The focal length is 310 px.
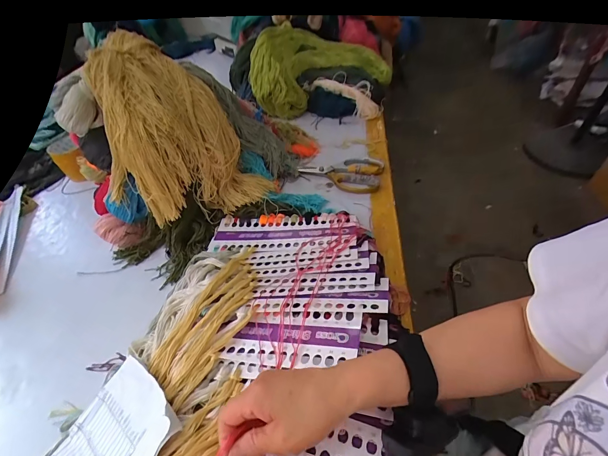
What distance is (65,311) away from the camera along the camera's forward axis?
50.2 cm

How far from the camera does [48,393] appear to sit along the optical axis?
420mm

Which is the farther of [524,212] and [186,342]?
[524,212]

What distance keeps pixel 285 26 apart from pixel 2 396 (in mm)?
1067

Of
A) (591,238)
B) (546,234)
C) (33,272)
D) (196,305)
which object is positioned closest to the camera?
(591,238)

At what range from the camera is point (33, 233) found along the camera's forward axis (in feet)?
2.082

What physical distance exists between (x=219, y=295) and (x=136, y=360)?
0.403 feet

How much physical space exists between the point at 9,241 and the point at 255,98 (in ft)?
2.146

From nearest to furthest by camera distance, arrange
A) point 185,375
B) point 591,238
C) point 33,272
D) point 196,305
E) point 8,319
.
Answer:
point 591,238, point 185,375, point 196,305, point 8,319, point 33,272

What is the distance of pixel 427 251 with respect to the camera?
4.340 ft

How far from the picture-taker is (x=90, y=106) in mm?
496

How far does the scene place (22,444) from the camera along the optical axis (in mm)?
382

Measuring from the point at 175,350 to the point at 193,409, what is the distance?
3.09 inches

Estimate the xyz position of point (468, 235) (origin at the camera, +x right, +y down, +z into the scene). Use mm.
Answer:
(774, 37, 1478)

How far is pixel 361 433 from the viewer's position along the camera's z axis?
0.295m

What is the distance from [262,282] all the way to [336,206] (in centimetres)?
24.0

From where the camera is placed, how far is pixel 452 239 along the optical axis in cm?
144.6

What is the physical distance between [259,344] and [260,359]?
1.9 centimetres

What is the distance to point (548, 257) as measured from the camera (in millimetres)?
296

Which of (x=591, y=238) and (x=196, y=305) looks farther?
(x=196, y=305)

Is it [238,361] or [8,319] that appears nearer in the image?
[238,361]

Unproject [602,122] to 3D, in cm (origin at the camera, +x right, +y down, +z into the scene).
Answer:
(180.6, -63.9, 189.9)

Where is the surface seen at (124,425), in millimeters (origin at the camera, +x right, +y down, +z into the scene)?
(-193, 211, 335)
